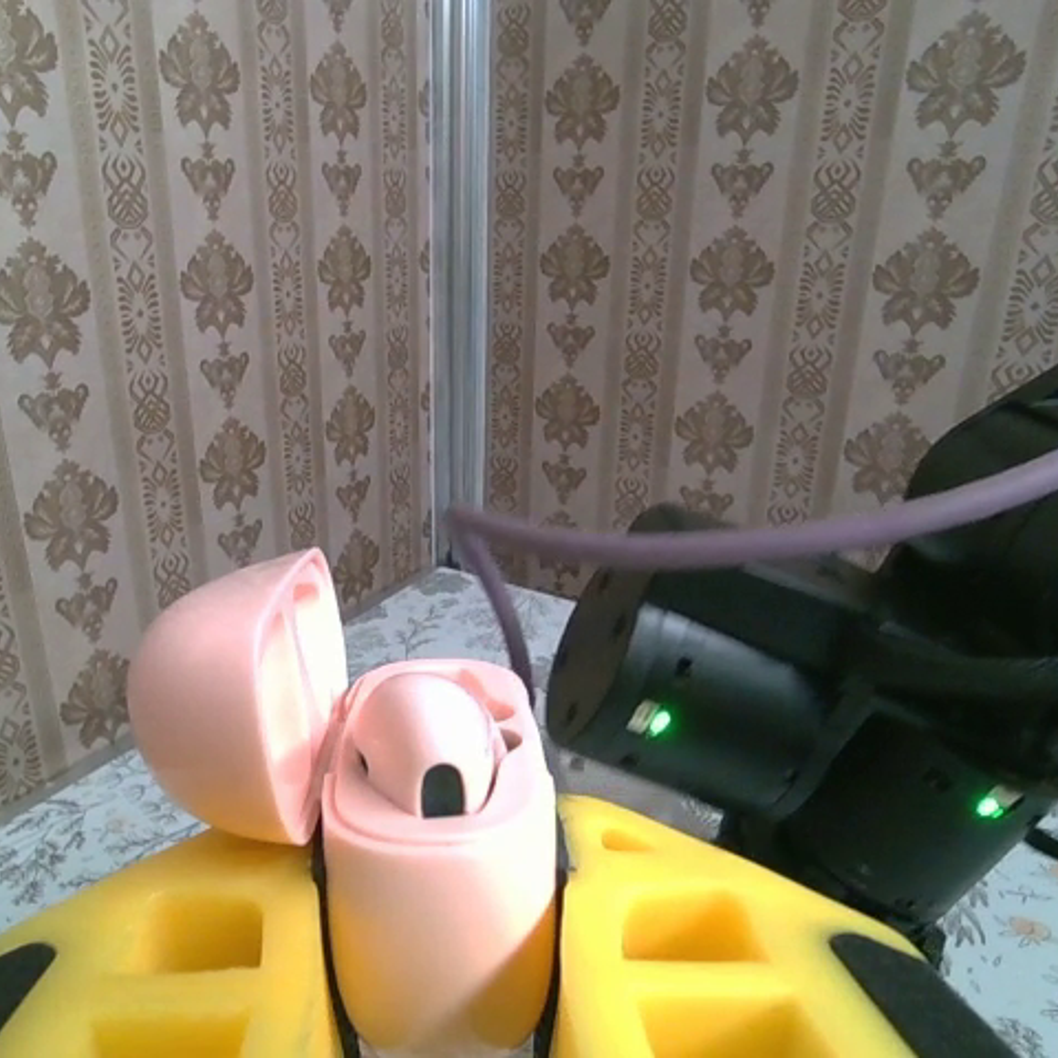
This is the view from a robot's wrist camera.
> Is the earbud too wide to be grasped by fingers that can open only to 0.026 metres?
No.
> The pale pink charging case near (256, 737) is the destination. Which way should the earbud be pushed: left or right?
left
